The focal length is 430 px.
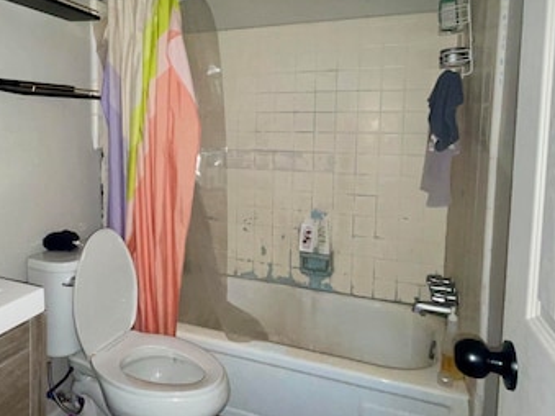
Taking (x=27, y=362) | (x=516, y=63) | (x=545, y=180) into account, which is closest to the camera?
(x=545, y=180)

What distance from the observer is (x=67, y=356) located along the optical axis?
154 centimetres

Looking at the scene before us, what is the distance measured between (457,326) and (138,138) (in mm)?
1517

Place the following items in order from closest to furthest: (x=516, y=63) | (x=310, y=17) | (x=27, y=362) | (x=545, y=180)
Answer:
(x=545, y=180)
(x=27, y=362)
(x=516, y=63)
(x=310, y=17)

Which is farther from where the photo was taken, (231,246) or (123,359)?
(231,246)

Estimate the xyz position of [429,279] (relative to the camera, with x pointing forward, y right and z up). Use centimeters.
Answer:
(213, 65, -30)

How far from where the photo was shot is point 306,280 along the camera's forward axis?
2.48 metres

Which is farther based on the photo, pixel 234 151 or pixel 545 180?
pixel 234 151

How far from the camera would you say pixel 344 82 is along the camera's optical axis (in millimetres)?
2292

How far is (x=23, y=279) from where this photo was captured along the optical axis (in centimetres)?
149

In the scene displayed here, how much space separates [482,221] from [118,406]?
1.38 m

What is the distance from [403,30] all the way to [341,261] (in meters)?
1.23

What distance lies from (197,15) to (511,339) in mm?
1478

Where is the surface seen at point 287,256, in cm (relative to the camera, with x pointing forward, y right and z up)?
(248, 3, -25)

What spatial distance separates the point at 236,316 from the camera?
2028mm

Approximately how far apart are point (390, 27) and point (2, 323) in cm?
211

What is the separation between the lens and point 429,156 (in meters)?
2.10

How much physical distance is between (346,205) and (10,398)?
1810 millimetres

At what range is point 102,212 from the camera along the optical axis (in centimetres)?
190

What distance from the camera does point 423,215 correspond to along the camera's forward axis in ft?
7.60

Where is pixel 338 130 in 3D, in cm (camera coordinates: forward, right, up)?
(234, 30, 43)

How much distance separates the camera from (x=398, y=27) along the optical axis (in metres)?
2.19
